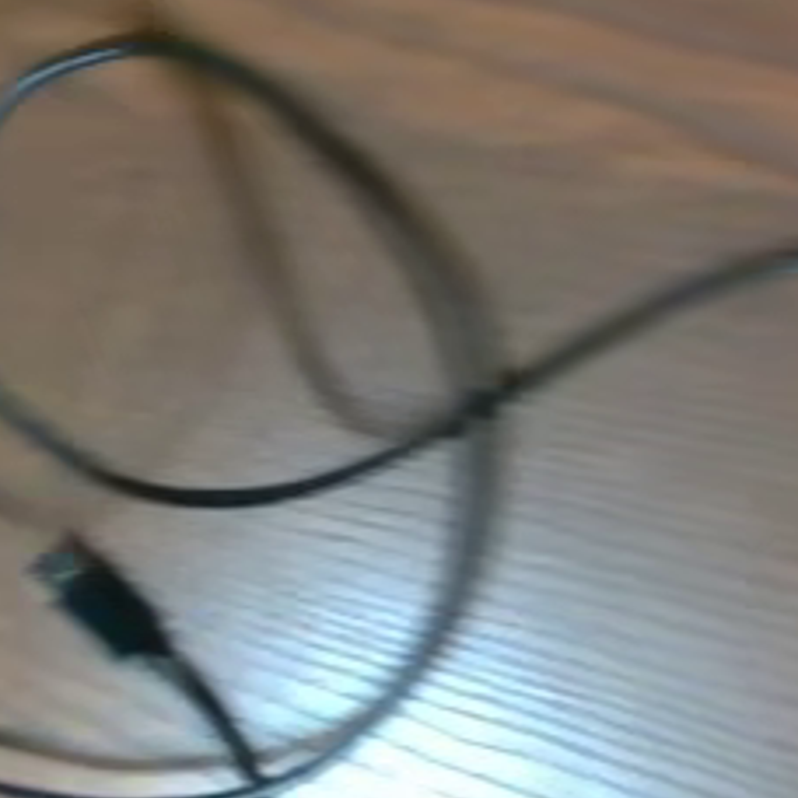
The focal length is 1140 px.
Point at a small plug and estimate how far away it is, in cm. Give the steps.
Location: (92, 589)
Opposite edges: (52, 551), (158, 657)
Size in pixels = √((158 - 52)² + (657 - 551)²) = 150 px
True size ≈ 4.4 cm
Depth = focal length · true size / size in pixels = 1140 · 4.4 / 150 = 33.4 cm
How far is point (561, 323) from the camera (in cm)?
26.3
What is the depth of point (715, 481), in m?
0.26
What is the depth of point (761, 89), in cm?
23.9
